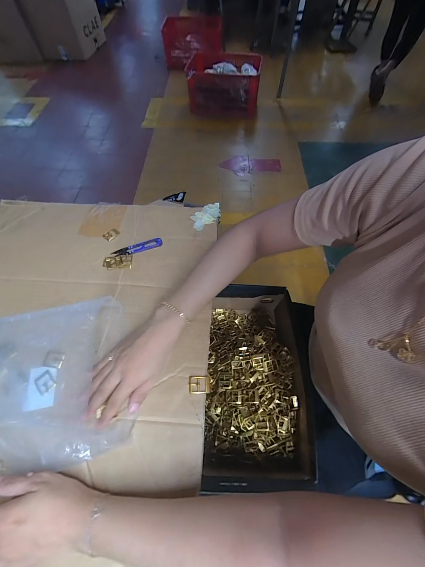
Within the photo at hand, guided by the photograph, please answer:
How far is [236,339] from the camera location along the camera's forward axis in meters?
0.53

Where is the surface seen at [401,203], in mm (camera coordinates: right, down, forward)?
(176, -74, 220)

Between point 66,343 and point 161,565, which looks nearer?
point 161,565

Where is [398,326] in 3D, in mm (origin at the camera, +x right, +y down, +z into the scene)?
(179, 41, 228)

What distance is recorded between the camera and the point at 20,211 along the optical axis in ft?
1.73

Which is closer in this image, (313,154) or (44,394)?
(44,394)

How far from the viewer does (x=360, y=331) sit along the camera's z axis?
10.24 inches

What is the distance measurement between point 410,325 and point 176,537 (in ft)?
0.96

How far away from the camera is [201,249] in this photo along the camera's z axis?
1.554 ft

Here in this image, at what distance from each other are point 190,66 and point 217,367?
226.7cm

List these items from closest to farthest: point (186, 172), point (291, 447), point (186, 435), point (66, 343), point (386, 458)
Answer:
point (386, 458) → point (186, 435) → point (66, 343) → point (291, 447) → point (186, 172)

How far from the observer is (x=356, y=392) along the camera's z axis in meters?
0.25

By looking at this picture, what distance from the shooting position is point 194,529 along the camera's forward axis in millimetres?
220

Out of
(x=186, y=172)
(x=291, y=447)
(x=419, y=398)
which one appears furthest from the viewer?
(x=186, y=172)

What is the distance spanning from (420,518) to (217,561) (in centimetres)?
16.4

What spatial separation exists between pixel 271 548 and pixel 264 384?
26.1 cm

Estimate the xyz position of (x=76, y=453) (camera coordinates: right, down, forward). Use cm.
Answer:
(-17.3, 21.6, 30.1)

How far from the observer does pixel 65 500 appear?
0.856 feet

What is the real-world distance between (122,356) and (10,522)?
0.19 meters

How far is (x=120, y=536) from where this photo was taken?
23.3cm

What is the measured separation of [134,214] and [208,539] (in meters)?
0.52

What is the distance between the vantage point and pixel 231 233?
1.315 feet

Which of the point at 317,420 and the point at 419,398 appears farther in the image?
the point at 317,420
